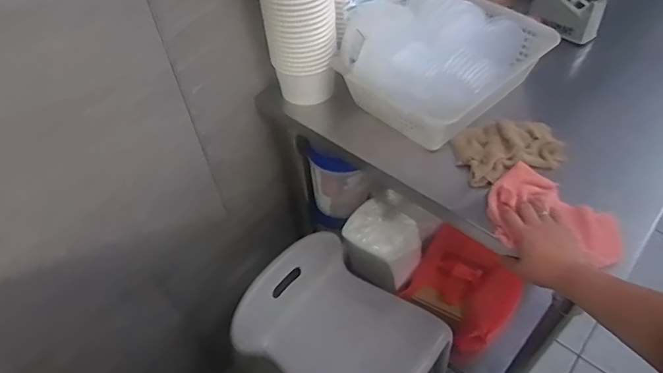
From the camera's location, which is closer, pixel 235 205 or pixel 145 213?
pixel 145 213

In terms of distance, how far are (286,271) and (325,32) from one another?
529 millimetres

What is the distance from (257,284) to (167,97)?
1.506 ft

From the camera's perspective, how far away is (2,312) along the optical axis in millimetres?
741

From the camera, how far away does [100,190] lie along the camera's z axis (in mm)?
780

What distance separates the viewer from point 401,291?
3.938ft

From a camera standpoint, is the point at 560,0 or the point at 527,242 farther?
the point at 560,0

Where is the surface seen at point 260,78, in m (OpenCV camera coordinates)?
(-0.137, -0.209, 0.906)

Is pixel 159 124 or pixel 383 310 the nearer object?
pixel 159 124

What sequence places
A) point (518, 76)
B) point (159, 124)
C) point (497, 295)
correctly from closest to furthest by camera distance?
point (518, 76), point (159, 124), point (497, 295)

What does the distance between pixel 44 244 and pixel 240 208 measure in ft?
1.382

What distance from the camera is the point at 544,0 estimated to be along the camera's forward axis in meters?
0.928

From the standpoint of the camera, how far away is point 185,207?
0.959m

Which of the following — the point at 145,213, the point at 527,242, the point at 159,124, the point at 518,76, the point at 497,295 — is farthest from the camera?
the point at 497,295

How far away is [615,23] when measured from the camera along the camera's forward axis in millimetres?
1270

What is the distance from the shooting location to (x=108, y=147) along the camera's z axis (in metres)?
0.755

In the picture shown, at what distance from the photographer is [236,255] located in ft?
3.855

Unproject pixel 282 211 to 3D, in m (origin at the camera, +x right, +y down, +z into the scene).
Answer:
(-0.125, 0.065, 1.195)

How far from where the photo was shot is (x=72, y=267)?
0.803 meters

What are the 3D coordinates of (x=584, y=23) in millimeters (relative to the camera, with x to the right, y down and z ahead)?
(500, -323, 925)

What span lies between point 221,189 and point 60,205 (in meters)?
0.326

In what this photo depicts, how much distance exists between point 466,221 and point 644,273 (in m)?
1.130

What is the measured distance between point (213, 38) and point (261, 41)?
0.102m
